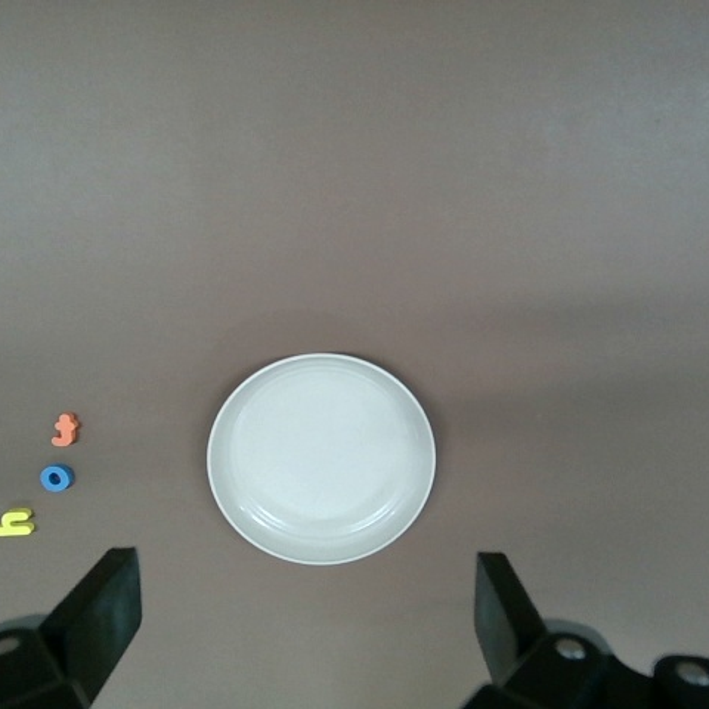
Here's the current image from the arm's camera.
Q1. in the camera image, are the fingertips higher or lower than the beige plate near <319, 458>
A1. The fingertips are lower in the camera image.

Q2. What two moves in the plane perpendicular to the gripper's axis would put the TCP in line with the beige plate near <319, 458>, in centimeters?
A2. It's 1.4 centimeters to the left and 7.3 centimeters down.

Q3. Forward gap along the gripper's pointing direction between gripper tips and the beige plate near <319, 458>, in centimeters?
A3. Close to 34.7 centimeters.

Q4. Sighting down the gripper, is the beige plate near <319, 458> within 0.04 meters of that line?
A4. no

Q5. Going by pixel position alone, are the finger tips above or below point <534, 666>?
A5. The finger tips appear above point <534, 666> in the image.

